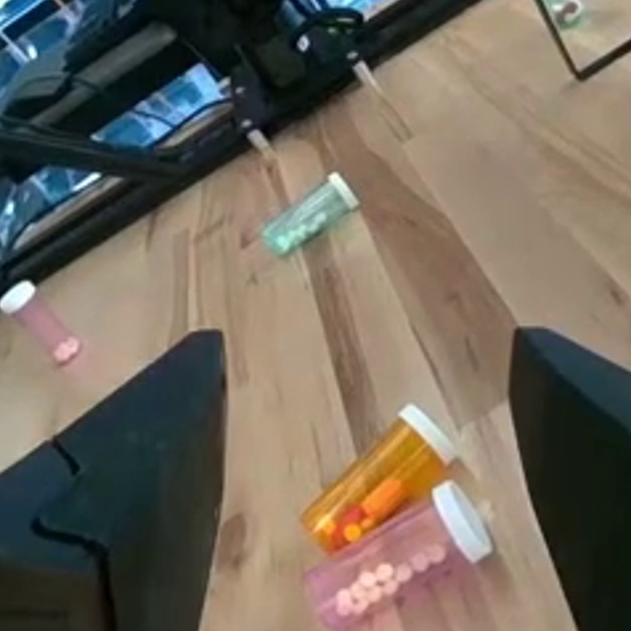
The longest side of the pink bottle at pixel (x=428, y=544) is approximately 69mm.
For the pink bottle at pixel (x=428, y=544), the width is 26mm.
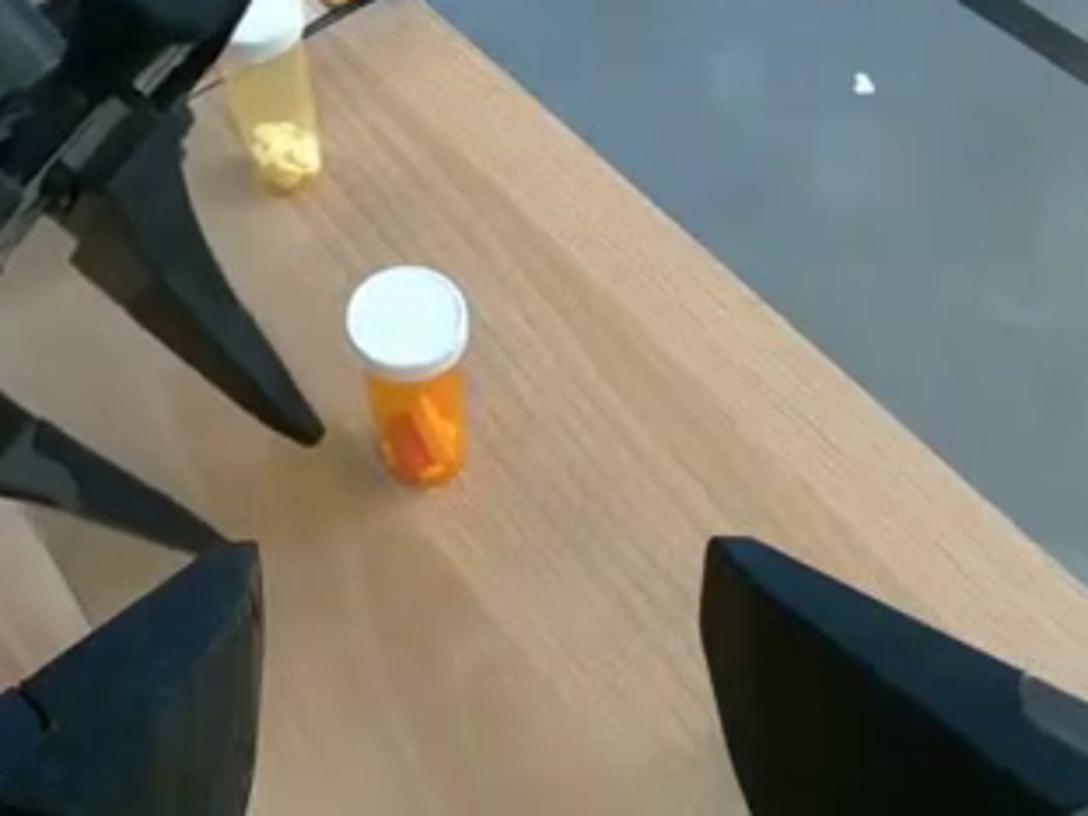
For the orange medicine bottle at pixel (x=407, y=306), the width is 22mm.
